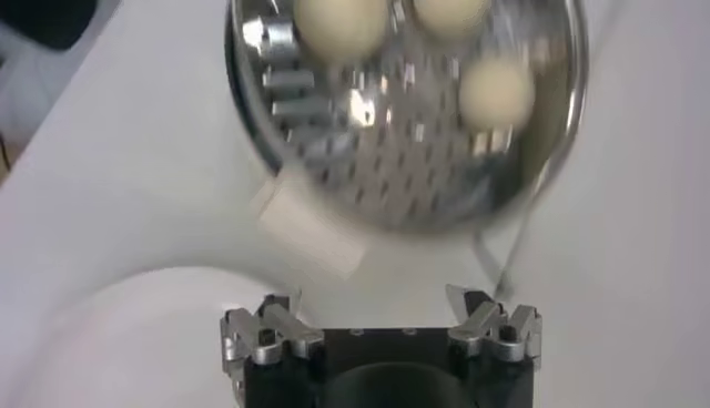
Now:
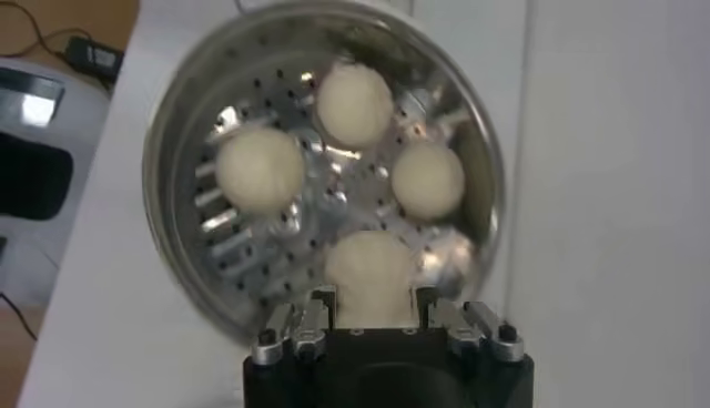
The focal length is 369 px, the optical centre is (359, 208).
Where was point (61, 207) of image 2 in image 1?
[75, 42]
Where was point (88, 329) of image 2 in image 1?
[93, 140]
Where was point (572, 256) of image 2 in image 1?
[583, 242]
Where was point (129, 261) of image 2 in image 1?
[155, 87]
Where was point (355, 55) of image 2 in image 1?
out of view
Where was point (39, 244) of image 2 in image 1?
[40, 75]
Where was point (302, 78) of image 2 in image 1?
out of view
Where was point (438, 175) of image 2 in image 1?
[513, 88]
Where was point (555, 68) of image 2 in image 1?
[627, 59]
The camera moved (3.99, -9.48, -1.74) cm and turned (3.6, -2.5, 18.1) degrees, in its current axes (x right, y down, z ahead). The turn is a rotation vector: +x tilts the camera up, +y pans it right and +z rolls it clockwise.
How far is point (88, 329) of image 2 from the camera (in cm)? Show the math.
In image 1: (93, 140)
Lens distortion: small
Corrected for the turn = (93, 140) rotated by (-3.6, 2.5, -18.1) degrees = (113, 245)
Parallax in y = 245 − 329 = -84 px
Pixels from centre = 245 − 208 = 37 px
Depth = (focal length × move down − pixels from centre × move ahead) ÷ parallax = (369 × (-9.48) − 37 × (-1.74)) ÷ (-84) = (-3498.12 − (-64.38)) ÷ (-84) = -3433.74 ÷ (-84) = 40.9 cm
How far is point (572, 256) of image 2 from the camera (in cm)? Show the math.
In image 1: (583, 242)
Lens distortion: small
Corrected for the turn = (583, 242) rotated by (-3.6, 2.5, -18.1) degrees = (609, 190)
Parallax in y = 190 − 256 = -66 px
Pixels from centre = 190 − 208 = -18 px
Depth = (focal length × move down − pixels from centre × move ahead) ÷ parallax = (369 × (-9.48) − (-18) × (-1.74)) ÷ (-66) = (-3498.12 − 31.32) ÷ (-66) = -3529.44 ÷ (-66) = 53.5 cm
